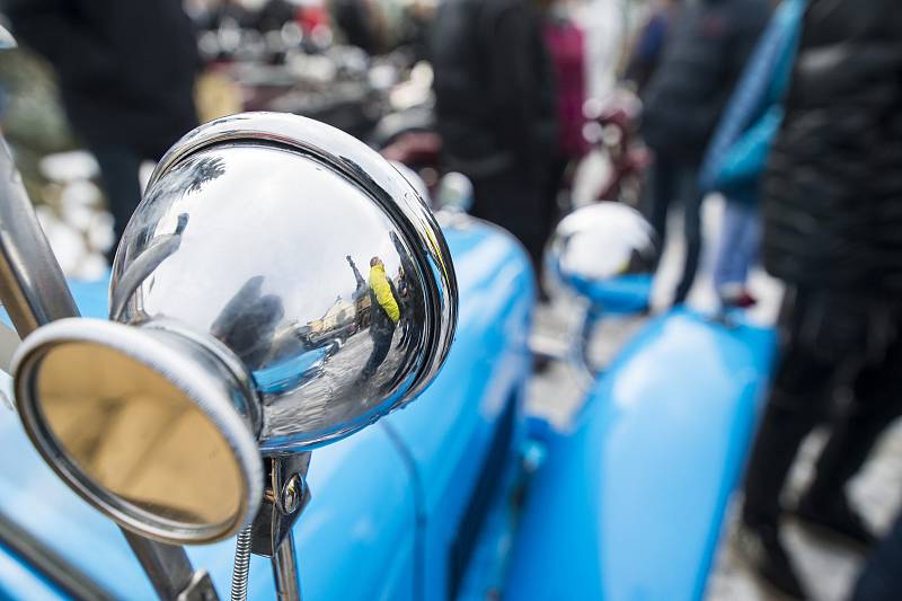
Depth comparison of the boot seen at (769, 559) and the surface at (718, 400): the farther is the boot seen at (769, 559).
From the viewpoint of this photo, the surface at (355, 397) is 25.2 inches away.
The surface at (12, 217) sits 23.7 inches from the camera.
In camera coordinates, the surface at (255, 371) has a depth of 23.0 inches.
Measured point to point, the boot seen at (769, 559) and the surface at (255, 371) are 67.5 inches apart.
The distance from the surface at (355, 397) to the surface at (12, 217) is 12.6 inches.
